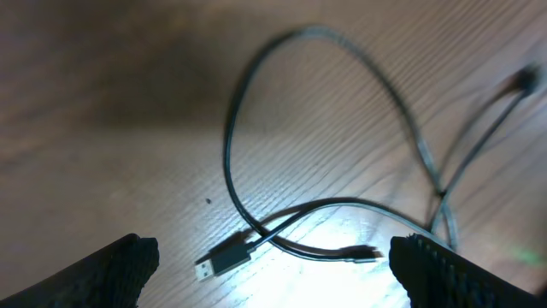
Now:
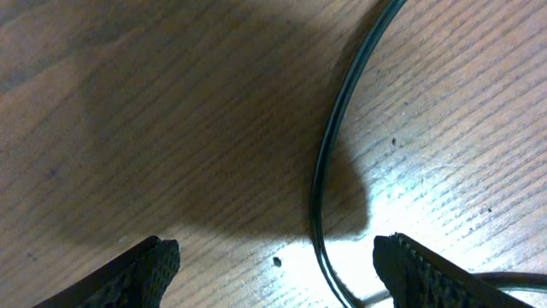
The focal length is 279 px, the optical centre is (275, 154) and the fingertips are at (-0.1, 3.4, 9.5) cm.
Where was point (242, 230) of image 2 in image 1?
[186, 183]
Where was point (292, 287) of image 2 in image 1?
[219, 218]
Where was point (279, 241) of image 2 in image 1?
[208, 188]
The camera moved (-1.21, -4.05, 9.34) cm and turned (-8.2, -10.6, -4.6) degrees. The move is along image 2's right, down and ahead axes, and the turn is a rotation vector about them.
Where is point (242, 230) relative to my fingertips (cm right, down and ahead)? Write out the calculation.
In image 1: (186, 183)
Lens distortion: small
Without the rotation = (186, 183) rotated by (8.2, 10.6, 4.6) degrees = (240, 138)
Disparity in y = 138 - 230 = -92 px
Pixels from centre = 138 - 154 = -16 px
Depth = (focal length * move down - pixels from centre * move ahead) / disparity = (279 * (-4.05) - (-16) * 9.34) / (-92) = (-1129.95 - (-149.44)) / (-92) = -980.51 / (-92) = 10.7 cm
Right of the camera = (x - centre x) * depth / focal length = (242 - 275) * 10.7 / 279 = -1.3 cm
Down from the camera = (y - centre y) * depth / focal length = (230 - 154) * 10.7 / 279 = 2.9 cm
Offset = (right, down, depth) - fingertips = (-1.3, 2.9, 10.7) - (-0.1, 3.4, 9.5) = (-1.2, -0.5, 1.2) cm
If I closed now, would that point be between the fingertips? maybe
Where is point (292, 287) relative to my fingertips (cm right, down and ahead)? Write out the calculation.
In image 1: (219, 218)
Lens distortion: small
Without the rotation = (219, 218) rotated by (8.2, 10.6, 4.6) degrees = (269, 174)
Disparity in y = 174 - 287 = -113 px
Pixels from centre = 174 - 154 = 20 px
Depth = (focal length * move down - pixels from centre * move ahead) / disparity = (279 * (-4.05) - 20 * 9.34) / (-113) = (-1129.95 - 186.8) / (-113) = -1316.75 / (-113) = 11.7 cm
Right of the camera = (x - centre x) * depth / focal length = (292 - 275) * 11.7 / 279 = 0.7 cm
Down from the camera = (y - centre y) * depth / focal length = (287 - 154) * 11.7 / 279 = 5.6 cm
Offset = (right, down, depth) - fingertips = (0.7, 5.6, 11.7) - (-0.1, 3.4, 9.5) = (0.8, 2.2, 2.2) cm
If I closed now, would that point be between the fingertips? no
